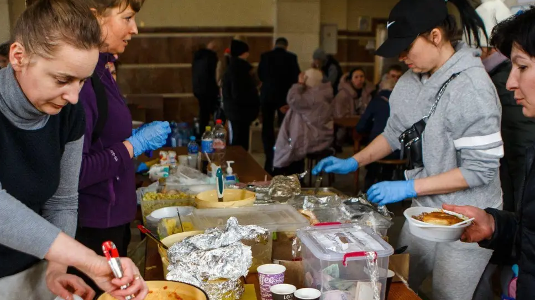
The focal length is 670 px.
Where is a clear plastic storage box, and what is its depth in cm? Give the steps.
Location: (255, 217)
Edges: (192, 218), (308, 225)
Size in pixels = √((308 − 192)² + (225 − 218)²) = 116 px
Physical size ≈ 37.6 cm
Depth = focal length × physical size ÷ size in pixels = 670 × 37.6 ÷ 116 = 217.2 cm
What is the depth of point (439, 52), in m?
2.21
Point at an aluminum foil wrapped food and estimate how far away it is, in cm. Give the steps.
Location: (215, 260)
Edges: (166, 279), (268, 232)
Size in pixels = √((268 − 166)² + (279 − 232)²) = 112 px
Physical size ≈ 28.9 cm
Depth = focal length × physical size ÷ size in pixels = 670 × 28.9 ÷ 112 = 172.9 cm
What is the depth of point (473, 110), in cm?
210.4
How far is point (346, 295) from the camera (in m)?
1.67
